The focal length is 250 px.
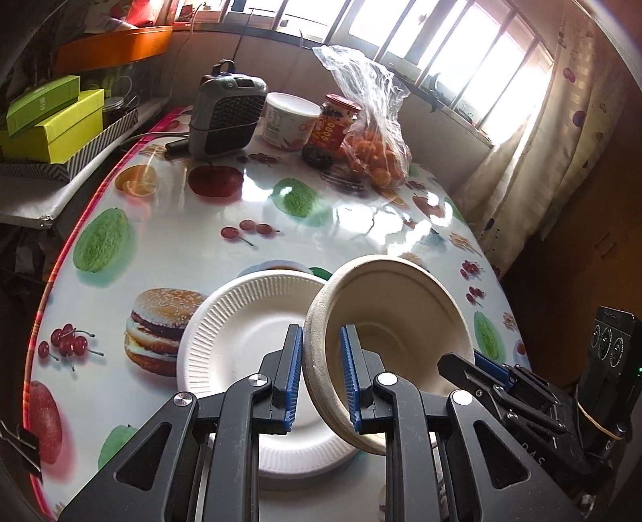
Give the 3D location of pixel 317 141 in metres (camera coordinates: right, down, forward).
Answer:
(-0.002, -0.223, 0.391)

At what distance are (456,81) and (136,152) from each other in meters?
0.87

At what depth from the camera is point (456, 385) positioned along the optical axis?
5.49 inches

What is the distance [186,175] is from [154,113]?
0.35 meters

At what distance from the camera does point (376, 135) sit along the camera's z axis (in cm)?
42.4

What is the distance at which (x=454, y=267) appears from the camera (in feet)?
1.35

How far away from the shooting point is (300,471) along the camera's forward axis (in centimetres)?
13.6

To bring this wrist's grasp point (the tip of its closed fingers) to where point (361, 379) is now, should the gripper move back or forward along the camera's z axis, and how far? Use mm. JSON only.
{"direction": "back", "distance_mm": 50}

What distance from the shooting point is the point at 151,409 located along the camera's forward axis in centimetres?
13.9

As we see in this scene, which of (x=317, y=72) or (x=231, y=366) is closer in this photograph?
(x=231, y=366)

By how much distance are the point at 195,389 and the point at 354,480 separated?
158 millimetres

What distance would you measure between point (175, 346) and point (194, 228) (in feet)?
0.45

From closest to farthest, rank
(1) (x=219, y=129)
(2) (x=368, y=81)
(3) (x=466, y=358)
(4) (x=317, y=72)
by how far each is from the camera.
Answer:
(3) (x=466, y=358) < (1) (x=219, y=129) < (2) (x=368, y=81) < (4) (x=317, y=72)

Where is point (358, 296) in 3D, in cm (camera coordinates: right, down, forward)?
(2.7, 1.8, 16.9)

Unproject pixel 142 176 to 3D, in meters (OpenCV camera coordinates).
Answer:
(-0.249, -0.132, 0.263)

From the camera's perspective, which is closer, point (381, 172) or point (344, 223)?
point (344, 223)

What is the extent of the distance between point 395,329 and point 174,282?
205 millimetres

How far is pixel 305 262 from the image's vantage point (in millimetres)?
286

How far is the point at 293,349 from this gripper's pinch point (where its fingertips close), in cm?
3.3

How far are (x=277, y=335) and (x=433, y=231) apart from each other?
0.39 m

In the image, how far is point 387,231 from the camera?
38.8cm

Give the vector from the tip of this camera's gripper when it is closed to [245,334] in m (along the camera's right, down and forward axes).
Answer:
(-0.060, 0.018, 0.061)

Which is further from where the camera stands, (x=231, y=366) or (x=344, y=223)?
(x=344, y=223)

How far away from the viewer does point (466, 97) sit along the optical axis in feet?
1.80

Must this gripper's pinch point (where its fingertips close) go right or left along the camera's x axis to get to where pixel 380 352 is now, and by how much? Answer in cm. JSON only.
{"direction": "right", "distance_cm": 4.8}

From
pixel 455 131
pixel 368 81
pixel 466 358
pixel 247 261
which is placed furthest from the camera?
pixel 455 131

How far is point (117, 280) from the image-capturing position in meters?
0.18
